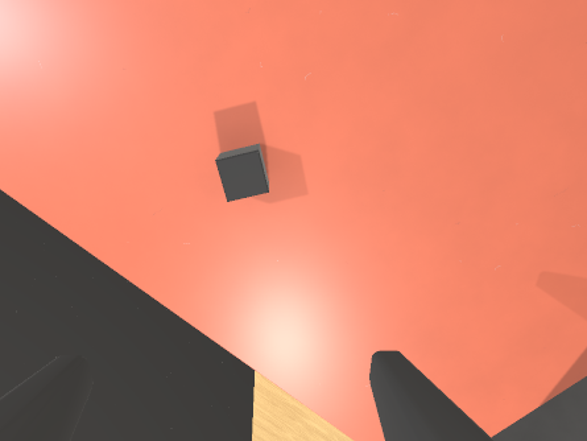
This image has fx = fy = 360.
Can you measure the surface at <120, 135> to the block near <243, 172>, in inches? Answer in JSON. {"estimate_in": 4.5}
Distance of the surface at <235, 37> from camera < 20 inches? Answer in JSON. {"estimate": true}
Of the two, the block near <243, 172> and the surface at <282, 289>, which one is farther back? Answer in JSON. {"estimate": "surface at <282, 289>"}
Camera-to-surface at <129, 50> range, in inches? Answer in JSON. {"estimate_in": 10.8}
Is the surface at <120, 135> nearer to the camera than the surface at <246, 329>, or the other way round? Answer in JSON. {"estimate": "surface at <120, 135>"}
Estimate the camera's range to the surface at <413, 1>. Give it in inches. Answer in JSON. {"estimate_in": 11.0}
Camera-to-surface at <297, 180> range, in inches? Answer in JSON. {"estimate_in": 12.7}
Find the real distance, not the image one, between the surface at <413, 1> and the surface at <246, 329>. Give it in inches. Answer in JSON. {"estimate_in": 12.8}
